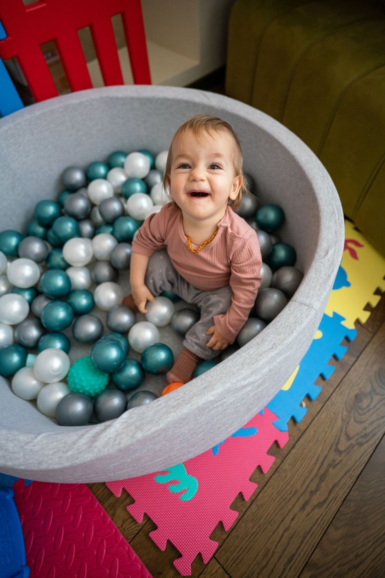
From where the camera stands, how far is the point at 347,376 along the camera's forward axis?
1070 mm

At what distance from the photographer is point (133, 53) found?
1.28 metres

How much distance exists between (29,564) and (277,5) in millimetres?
1770

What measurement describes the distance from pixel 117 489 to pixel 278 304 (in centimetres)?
59

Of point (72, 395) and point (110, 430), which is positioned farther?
point (72, 395)

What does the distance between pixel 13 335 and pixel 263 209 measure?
82cm

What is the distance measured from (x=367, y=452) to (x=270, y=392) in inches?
14.7

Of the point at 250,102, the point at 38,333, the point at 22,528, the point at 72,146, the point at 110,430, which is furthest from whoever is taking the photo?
the point at 250,102

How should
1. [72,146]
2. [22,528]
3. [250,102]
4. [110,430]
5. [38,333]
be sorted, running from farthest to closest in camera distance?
1. [250,102]
2. [72,146]
3. [38,333]
4. [22,528]
5. [110,430]

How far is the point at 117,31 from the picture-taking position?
183 cm

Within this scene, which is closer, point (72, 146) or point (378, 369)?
point (378, 369)

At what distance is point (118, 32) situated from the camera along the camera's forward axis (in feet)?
6.01

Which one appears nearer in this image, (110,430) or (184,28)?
(110,430)

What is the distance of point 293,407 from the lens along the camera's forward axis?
101 centimetres

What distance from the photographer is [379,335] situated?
113cm

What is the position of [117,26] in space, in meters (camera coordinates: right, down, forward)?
(-0.35, -1.23, 1.82)

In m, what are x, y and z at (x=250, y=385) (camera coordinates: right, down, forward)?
(0.10, 0.17, 0.67)

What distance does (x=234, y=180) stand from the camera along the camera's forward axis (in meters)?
0.83

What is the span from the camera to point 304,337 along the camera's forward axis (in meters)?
0.74

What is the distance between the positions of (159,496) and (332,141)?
114 cm

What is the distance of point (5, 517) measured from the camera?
34.4 inches

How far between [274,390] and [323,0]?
1362 mm

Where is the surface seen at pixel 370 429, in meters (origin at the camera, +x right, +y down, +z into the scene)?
(0.46, 0.36, 1.00)
